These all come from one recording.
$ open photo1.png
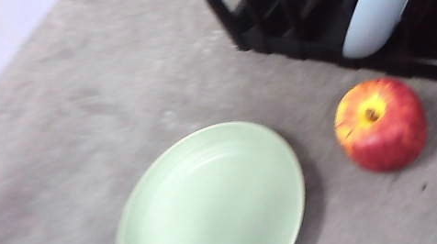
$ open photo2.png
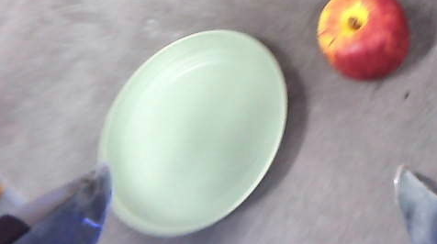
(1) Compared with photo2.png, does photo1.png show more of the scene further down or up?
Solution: up
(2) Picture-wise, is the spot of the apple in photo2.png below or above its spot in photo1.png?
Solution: above
